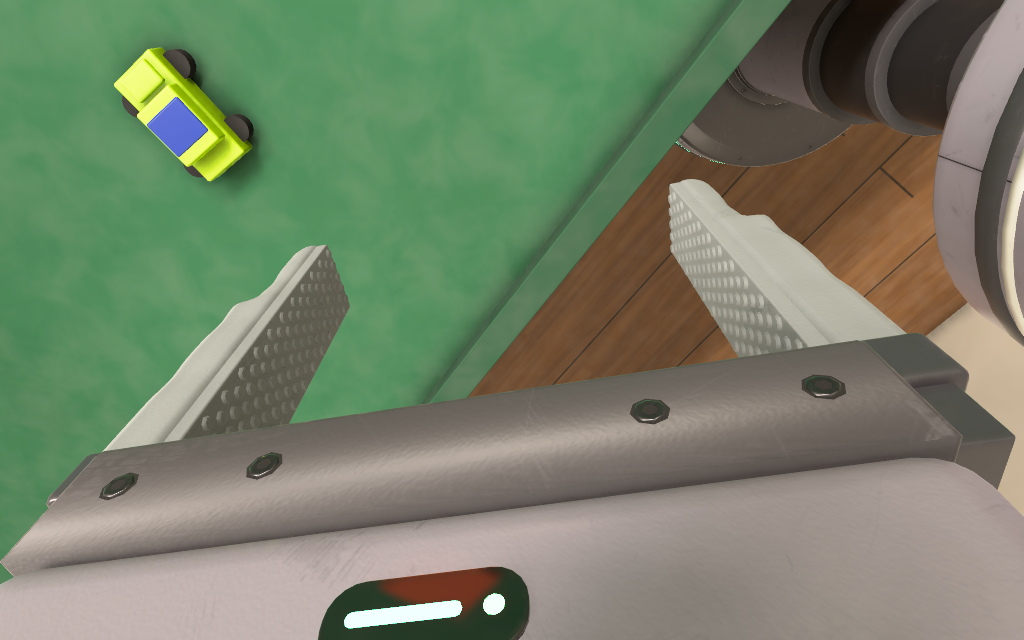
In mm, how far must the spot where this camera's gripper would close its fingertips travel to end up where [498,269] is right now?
354

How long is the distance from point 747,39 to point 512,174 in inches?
8.17

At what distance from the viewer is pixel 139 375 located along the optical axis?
1.965 ft

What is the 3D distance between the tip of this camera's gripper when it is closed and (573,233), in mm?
318

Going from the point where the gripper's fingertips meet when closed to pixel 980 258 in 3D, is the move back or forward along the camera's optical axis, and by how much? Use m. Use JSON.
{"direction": "forward", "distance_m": 0.138}

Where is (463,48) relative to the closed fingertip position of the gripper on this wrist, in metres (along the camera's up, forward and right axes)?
(0.191, 0.257, -0.035)

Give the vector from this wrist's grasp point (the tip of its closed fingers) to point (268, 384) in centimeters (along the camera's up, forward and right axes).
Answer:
(-3.9, -5.0, -5.5)

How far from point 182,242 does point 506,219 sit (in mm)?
305

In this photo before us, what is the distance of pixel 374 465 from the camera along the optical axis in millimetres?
69

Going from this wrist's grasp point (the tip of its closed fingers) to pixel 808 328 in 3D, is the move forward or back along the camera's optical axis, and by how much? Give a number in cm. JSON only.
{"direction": "back", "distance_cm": 8.8}

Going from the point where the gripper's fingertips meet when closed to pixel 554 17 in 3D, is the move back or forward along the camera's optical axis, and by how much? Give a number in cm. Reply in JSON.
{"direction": "forward", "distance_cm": 24.6}

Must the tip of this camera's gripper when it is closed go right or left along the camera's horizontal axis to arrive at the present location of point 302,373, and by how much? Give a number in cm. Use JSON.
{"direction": "left", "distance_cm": 5.3}

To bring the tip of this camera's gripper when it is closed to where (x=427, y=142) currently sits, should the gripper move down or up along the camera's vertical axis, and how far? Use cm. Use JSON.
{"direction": "up", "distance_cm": 12.8}

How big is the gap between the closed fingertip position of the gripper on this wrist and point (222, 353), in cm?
9.0

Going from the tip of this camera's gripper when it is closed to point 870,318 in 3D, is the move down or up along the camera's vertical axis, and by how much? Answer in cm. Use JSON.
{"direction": "down", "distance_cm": 2.3}

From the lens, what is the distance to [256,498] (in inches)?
2.68

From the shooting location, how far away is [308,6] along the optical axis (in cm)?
42.6

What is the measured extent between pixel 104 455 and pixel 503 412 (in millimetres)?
60

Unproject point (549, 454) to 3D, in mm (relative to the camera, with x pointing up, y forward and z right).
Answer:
(-16, 66, 4)

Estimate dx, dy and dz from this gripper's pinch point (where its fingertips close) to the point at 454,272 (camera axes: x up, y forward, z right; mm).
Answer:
(22, 354, -52)
